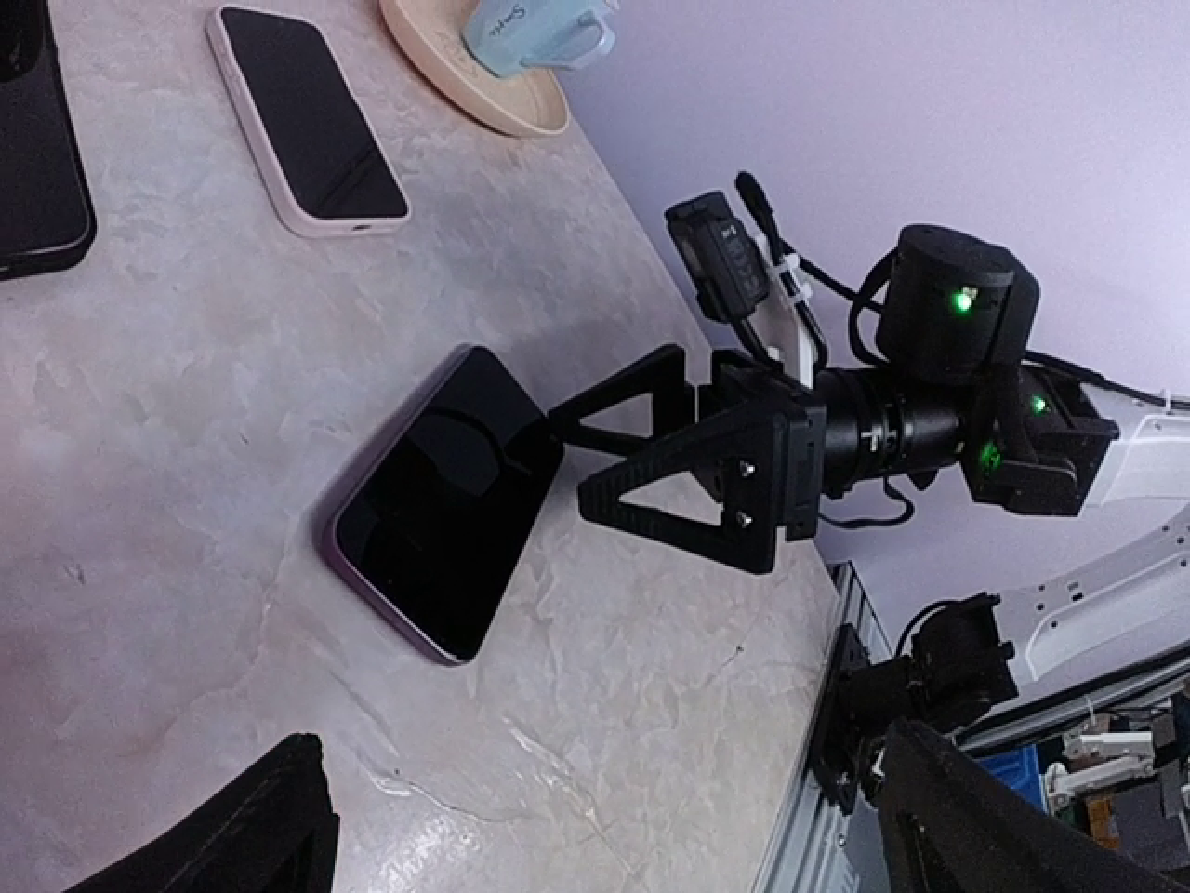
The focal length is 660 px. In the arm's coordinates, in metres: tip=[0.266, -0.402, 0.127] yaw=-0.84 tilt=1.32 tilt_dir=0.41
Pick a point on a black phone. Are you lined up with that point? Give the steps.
Black phone: pixel (428, 538)
Spot straight below the gripper: (285, 809)
Offset right in the image ≈ 0.030 m
Offset up in the image ≈ 0.104 m
Image right, in the arm's axes = (cos(yaw), sin(yaw)) = (cos(-0.84), sin(-0.84)) = (0.667, -0.745)
Image up, in the arm's axes = (-sin(yaw), cos(yaw)) = (0.745, 0.667)
Move = offset right × image right + offset up × image up = 0.030 × (0.667, -0.745) + 0.104 × (0.745, 0.667) = (0.097, 0.047) m
Goal = tip + move = (0.266, -0.402) + (0.097, 0.047) = (0.363, -0.355) m
Length of the move = √(0.097² + 0.047²) = 0.108 m
Lined up (within 0.02 m)? 0.108 ≥ 0.02, so no
